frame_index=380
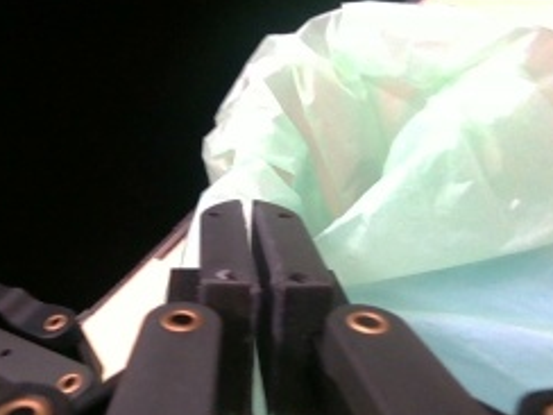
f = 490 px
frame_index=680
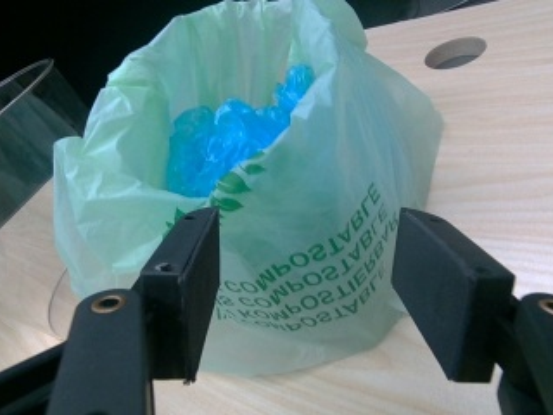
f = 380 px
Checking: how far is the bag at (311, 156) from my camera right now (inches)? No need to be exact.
5

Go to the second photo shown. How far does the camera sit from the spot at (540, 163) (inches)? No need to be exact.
9

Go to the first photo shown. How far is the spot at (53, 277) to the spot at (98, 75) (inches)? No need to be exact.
18

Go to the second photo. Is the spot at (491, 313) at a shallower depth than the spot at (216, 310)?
yep

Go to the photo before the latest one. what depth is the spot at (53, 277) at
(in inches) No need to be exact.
40

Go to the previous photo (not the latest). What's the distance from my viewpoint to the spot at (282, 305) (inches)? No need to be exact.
3

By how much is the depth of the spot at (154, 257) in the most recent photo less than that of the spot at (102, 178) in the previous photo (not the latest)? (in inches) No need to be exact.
37

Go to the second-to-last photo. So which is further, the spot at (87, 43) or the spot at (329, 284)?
spot at (87, 43)

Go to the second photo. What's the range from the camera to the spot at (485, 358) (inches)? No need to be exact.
3

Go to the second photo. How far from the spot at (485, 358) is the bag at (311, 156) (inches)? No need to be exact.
3

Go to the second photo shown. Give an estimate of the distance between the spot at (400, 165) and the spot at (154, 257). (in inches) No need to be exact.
6

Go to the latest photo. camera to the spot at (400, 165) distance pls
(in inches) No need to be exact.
7

